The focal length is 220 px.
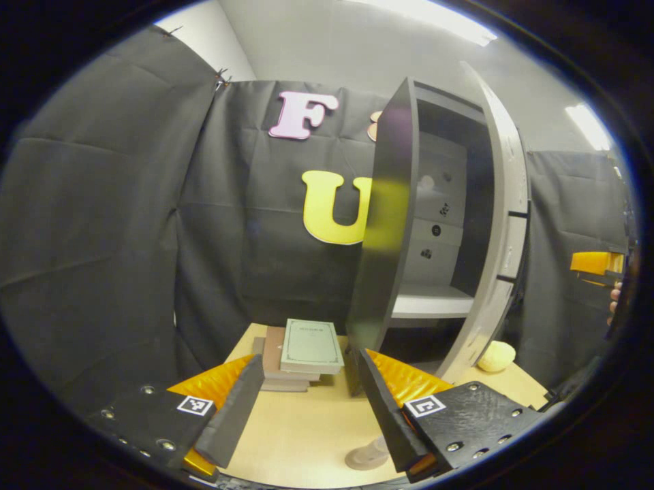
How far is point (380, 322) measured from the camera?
0.456m

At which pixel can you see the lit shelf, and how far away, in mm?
(432, 302), 543 mm

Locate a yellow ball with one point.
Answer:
[495, 355]

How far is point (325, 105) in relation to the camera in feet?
2.920

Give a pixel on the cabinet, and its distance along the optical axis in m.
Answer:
[384, 224], 0.554 m

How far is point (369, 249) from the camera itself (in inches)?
26.32

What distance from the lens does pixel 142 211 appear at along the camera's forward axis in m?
0.552

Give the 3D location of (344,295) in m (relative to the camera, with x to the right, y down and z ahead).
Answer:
(0.078, 0.251, 0.924)

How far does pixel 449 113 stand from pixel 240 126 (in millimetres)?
872

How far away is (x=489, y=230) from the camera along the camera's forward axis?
22.96 inches

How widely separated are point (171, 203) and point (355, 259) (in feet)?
2.679

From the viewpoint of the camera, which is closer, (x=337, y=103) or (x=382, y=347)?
(x=382, y=347)

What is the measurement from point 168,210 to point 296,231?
539 millimetres

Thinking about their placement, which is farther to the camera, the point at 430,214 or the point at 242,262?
the point at 242,262

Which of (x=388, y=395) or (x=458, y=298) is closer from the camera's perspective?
(x=388, y=395)

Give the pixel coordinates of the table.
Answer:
(306,435)

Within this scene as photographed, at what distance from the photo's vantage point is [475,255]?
648 mm

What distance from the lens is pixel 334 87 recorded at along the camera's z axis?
895 millimetres

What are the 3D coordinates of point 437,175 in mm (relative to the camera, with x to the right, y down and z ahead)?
(428, -299, 719)

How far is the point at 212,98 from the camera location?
735 mm

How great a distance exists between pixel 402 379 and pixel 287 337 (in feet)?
2.061
